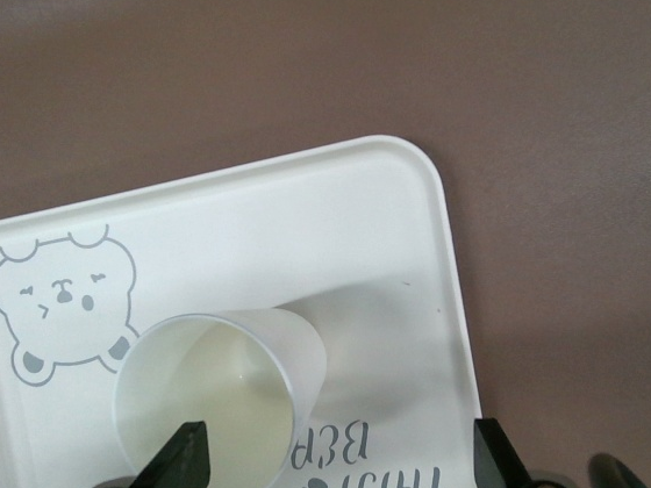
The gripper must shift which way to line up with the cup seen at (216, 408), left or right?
left
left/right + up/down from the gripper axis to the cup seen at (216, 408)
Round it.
7 cm to the left and 2 cm down
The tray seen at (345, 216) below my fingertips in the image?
no
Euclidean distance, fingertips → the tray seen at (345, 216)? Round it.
11 cm
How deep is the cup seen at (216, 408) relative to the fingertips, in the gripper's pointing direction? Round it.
6 cm
